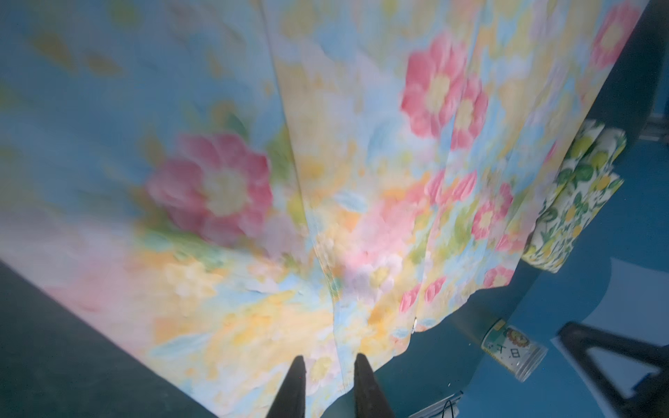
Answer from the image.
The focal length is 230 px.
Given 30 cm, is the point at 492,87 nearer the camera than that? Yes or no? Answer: yes
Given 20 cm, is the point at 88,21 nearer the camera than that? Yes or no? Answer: yes
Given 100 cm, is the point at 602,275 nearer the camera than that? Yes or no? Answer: yes
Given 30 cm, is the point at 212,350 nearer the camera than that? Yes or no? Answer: yes
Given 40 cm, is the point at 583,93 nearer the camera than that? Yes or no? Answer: yes
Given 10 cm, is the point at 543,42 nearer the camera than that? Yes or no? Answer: no
